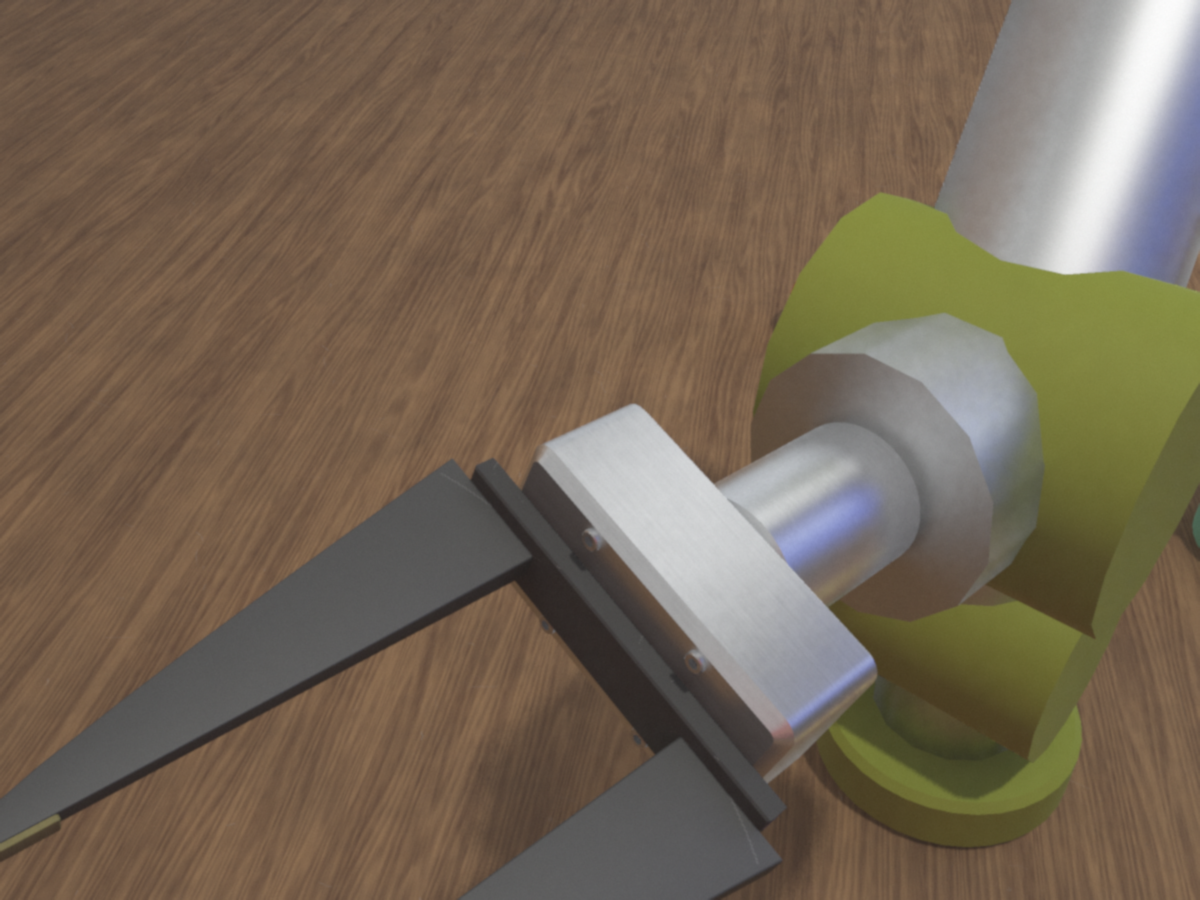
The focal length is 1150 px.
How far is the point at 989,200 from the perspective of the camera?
328 mm

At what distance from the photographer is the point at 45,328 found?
0.957 meters

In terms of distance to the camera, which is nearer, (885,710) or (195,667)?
(195,667)

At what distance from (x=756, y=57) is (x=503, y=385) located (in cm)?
73.3

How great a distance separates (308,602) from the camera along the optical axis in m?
0.232

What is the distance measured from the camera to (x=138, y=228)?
109.3 cm

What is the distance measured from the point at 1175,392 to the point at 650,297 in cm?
71.2

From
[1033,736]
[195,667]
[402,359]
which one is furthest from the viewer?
[402,359]

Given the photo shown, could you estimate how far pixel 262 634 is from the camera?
0.737 feet

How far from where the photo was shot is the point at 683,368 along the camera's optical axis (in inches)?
35.18

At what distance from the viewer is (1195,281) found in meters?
0.980

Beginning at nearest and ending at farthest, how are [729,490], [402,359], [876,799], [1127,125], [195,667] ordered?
[195,667] → [729,490] → [1127,125] → [876,799] → [402,359]

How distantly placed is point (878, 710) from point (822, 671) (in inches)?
14.89

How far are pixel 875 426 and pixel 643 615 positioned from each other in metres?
0.091

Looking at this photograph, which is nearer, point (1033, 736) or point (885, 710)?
point (1033, 736)

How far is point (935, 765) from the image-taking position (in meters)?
0.563

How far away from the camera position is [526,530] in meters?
0.253

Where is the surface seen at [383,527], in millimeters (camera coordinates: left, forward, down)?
(47, 248, 17)

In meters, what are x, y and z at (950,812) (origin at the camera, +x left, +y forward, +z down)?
(-0.166, 0.547, 0.172)

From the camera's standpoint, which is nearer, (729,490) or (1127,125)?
(729,490)

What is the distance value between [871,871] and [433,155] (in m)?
0.882

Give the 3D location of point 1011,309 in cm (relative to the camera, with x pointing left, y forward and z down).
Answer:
(-11.0, 30.7, -3.7)

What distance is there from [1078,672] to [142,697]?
1.438 ft
